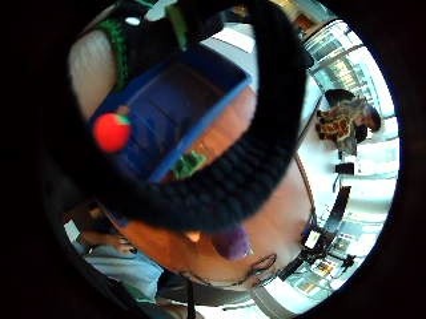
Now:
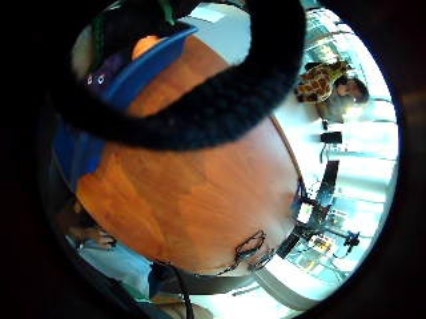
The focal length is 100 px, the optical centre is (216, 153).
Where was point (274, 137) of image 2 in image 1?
[296, 176]
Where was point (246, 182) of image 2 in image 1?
[269, 215]
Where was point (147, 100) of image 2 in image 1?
[197, 142]
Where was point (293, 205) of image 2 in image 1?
[303, 233]
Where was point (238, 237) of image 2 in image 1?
[253, 257]
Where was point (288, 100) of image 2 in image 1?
[310, 139]
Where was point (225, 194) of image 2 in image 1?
[252, 224]
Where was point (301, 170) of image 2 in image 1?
[314, 201]
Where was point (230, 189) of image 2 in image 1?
[256, 220]
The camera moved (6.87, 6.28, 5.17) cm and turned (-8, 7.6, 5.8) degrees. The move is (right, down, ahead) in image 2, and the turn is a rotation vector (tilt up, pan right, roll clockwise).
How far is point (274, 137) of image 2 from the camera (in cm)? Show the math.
Same point in image 1: (296, 176)
Lens distortion: too large to triangulate
Depth by eye ~ 29.9 cm
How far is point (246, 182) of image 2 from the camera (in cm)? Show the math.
Same point in image 1: (269, 215)
Lens distortion: too large to triangulate
Depth by eye ~ 26.6 cm
